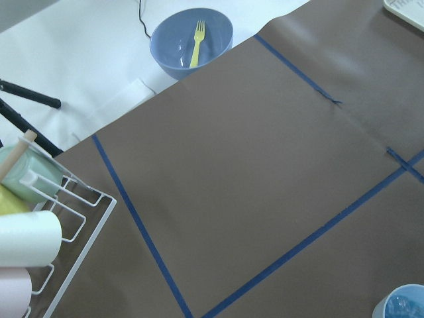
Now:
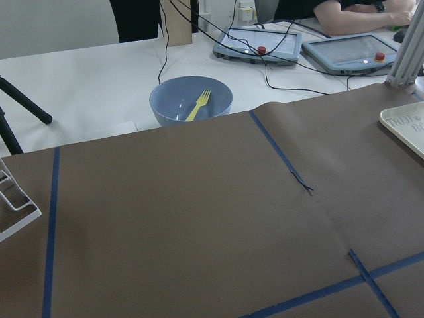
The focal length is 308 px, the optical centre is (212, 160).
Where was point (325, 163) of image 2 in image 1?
[345, 71]
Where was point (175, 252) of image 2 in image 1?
[244, 196]
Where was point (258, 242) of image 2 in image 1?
[309, 166]
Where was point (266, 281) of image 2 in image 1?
[326, 196]
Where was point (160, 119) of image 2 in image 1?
[171, 72]
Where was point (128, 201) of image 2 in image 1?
[183, 165]
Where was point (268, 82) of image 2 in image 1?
out of view
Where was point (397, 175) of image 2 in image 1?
[413, 62]
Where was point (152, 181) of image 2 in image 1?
[196, 140]
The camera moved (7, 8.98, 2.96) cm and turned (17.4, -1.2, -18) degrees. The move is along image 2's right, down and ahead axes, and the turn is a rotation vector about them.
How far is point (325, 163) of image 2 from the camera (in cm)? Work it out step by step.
In image 1: (345, 71)
Lens distortion: small
Corrected for the turn = (345, 71) rotated by (-17.4, 1.2, 18) degrees = (356, 211)
Disparity in y = 211 − 163 = 48 px
Pixels from centre = 211 − 160 = 51 px
Depth = (focal length × move down − pixels from centre × move ahead) / disparity = (308 × 8.98 − 51 × 2.96) / 48 = (2765.84 − 150.96) / 48 = 2614.88 / 48 = 54.5 cm
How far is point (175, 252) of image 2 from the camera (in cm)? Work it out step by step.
In image 1: (244, 196)
Lens distortion: small
Corrected for the turn = (244, 196) rotated by (-17.4, 1.2, 18) degrees = (224, 307)
Disparity in y = 307 − 252 = 55 px
Pixels from centre = 307 − 160 = 147 px
Depth = (focal length × move down − pixels from centre × move ahead) / disparity = (308 × 8.98 − 147 × 2.96) / 55 = (2765.84 − 435.12) / 55 = 2330.72 / 55 = 42.4 cm
